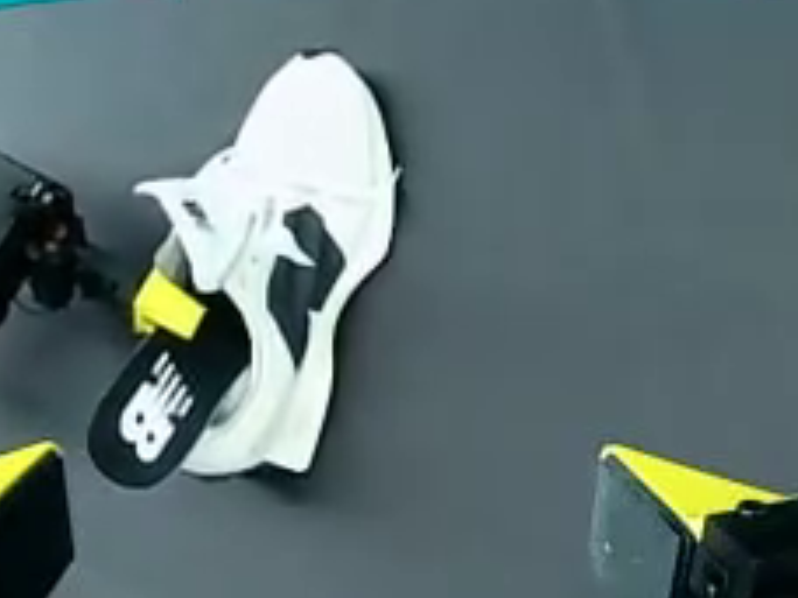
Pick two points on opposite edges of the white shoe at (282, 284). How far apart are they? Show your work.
True span ~ 24.2 cm
Opposite edges: (253, 103), (311, 455)
Span in pixels = sqrt((311 - 253)**2 + (455 - 103)**2) = 357 px
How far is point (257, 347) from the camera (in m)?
0.414
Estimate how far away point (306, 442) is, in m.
0.453
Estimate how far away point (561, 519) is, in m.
0.387
